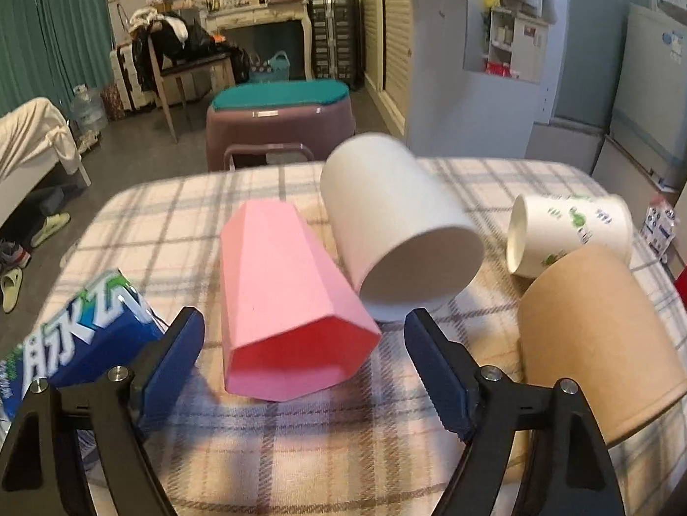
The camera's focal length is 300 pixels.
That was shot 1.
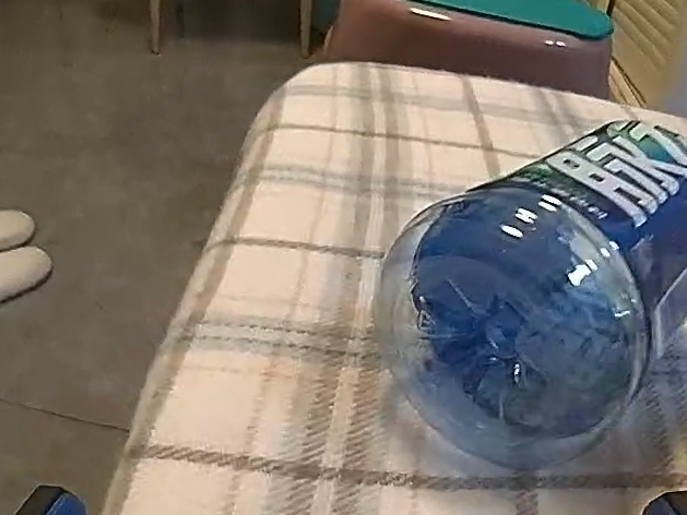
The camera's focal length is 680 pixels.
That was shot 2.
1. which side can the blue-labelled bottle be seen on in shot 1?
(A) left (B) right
A
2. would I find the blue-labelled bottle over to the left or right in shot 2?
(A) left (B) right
B
